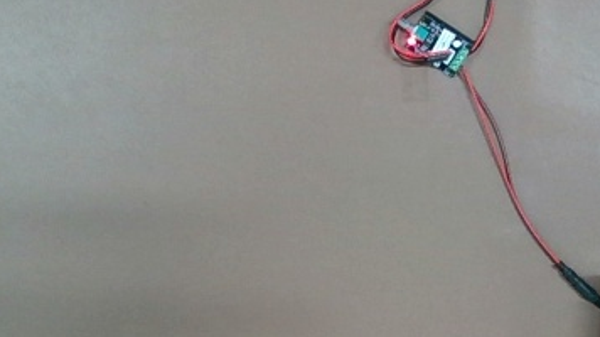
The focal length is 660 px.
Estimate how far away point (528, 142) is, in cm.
56.7
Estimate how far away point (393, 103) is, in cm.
55.9
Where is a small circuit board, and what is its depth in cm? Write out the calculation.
Location: (432, 36)
Opposite edges: (414, 28), (464, 60)
Span in pixels = sqrt((464 - 414)^2 + (60 - 28)^2) = 59 px
Real span: about 4.9 cm
Depth = focal length * real span / span in pixels = 660 * 4.9 / 59 = 54.8 cm
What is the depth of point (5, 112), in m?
0.551
